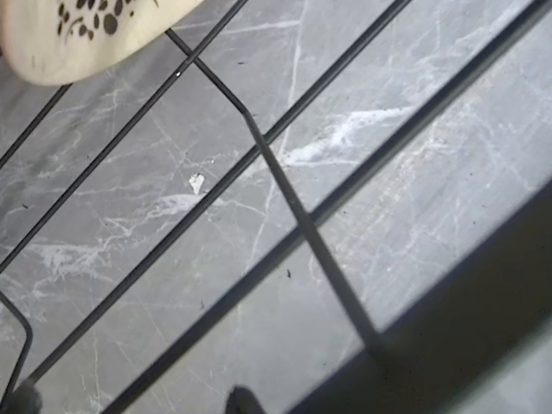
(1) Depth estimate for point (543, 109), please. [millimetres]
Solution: 225 millimetres from the camera.
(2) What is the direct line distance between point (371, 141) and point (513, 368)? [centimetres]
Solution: The distance is about 10.9 centimetres.
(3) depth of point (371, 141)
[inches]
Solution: 8.6 inches, roughly.
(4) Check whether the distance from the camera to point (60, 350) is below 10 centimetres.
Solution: nope
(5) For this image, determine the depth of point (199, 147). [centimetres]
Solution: 21.1 centimetres.
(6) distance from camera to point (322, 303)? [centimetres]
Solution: Maybe 24.0 centimetres.
